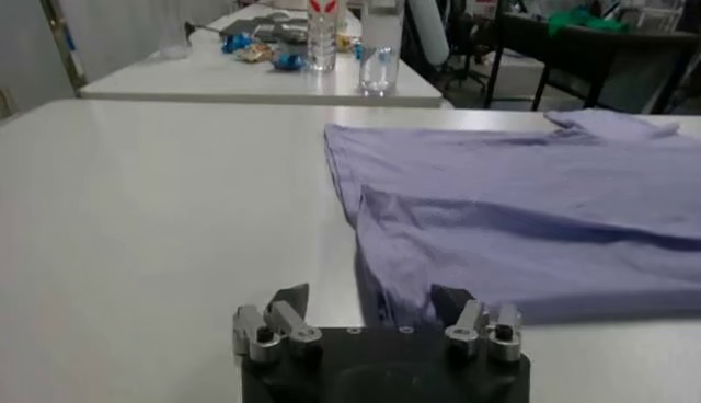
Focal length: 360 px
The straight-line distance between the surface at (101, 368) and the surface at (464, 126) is 18.1 inches.
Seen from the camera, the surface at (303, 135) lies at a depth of 17.4 inches.
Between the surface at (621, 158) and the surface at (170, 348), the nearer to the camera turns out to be the surface at (170, 348).
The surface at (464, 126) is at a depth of 19.3 inches.
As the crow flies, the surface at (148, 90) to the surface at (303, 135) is 12.3 inches.
